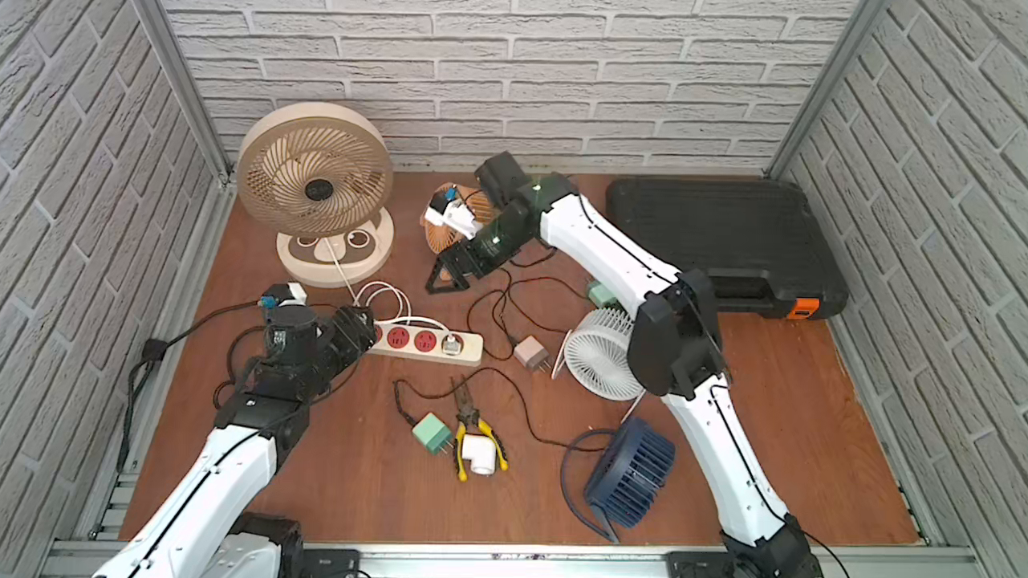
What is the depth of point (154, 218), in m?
1.010
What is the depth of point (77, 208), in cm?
80.8
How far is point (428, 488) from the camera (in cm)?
83.2
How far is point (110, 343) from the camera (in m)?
0.893
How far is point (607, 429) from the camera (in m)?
0.891
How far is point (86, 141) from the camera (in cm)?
82.7
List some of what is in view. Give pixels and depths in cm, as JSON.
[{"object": "green plug adapter", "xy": [430, 431], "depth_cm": 85.8}, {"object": "navy fan black cable", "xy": [598, 429], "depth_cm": 88.6}, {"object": "yellow handled pliers", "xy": [467, 418], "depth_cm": 88.5}, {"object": "large beige desk fan", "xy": [318, 176], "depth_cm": 87.1}, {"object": "pink plug adapter", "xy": [530, 352], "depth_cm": 94.6}, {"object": "navy blue desk fan", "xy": [629, 473], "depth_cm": 72.0}]
